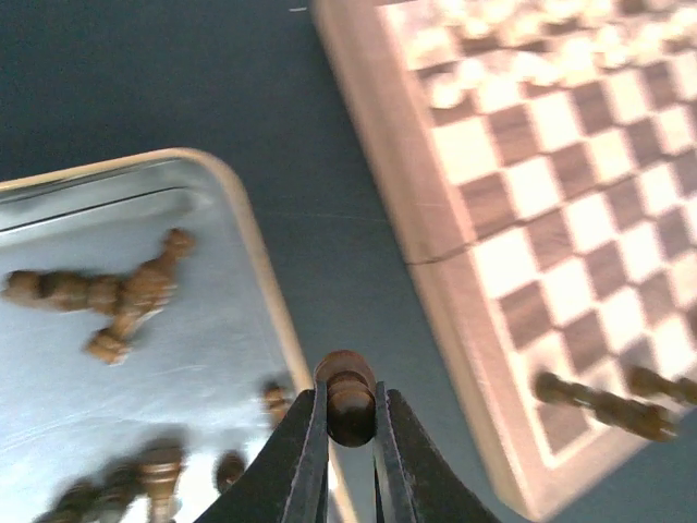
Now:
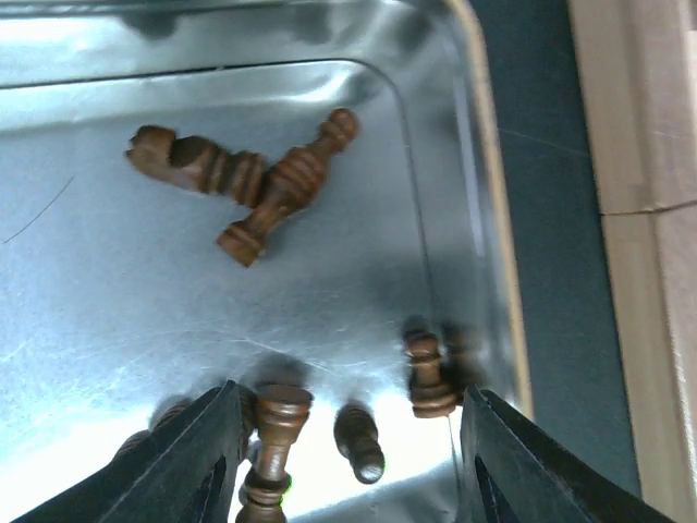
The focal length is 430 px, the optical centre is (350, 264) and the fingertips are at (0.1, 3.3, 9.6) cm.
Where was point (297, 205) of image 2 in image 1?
[148, 309]
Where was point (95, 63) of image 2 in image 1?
out of view
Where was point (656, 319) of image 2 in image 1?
[455, 340]
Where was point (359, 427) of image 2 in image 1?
[233, 471]
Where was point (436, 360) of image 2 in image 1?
[284, 404]
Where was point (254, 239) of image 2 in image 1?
[115, 341]
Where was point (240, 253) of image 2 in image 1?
[106, 354]
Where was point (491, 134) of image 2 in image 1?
[253, 249]
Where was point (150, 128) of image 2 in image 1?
[18, 272]
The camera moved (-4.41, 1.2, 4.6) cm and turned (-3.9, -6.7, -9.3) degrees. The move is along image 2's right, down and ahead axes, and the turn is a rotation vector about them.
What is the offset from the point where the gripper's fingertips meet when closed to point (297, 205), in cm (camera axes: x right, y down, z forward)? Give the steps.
Same point in image 1: (148, 309)
Lens distortion: small
With the camera's turn undone = (148, 309) rotated by (3.9, 6.7, 9.3) degrees = (205, 251)
Shift in x = 205 - 297 = -92 px
Pixels from centre = 205 - 350 = -145 px
Depth = (focal length * move right - pixels from centre * move ahead) / shift = (430 * (-4.41) - (-145) * 4.6) / (-92) = (-1896.3 - (-667)) / (-92) = -1229.3 / (-92) = 13.4 cm
Right of the camera = (x - centre x) * depth / focal length = (297 - 350) * 13.4 / 430 = -1.7 cm
Down from the camera = (y - centre y) * depth / focal length = (205 - 264) * 13.4 / 430 = -1.8 cm
From the fingertips = (right, down, depth) - fingertips = (-1.7, -1.8, 13.4) - (0.1, 3.3, 9.6) = (-1.8, -5.1, 3.8) cm
Between the fingers? no
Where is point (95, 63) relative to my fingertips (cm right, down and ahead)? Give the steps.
Same point in image 1: out of view, so can't triangulate
Estimated depth ~ 11.4 cm
Right of the camera ~ -6.9 cm
Down from the camera ~ -5.4 cm
From the fingertips = (right, down, depth) - fingertips = (-6.9, -5.4, 11.4) - (0.1, 3.3, 9.6) = (-7.0, -8.7, 1.8) cm
Between the fingers? no
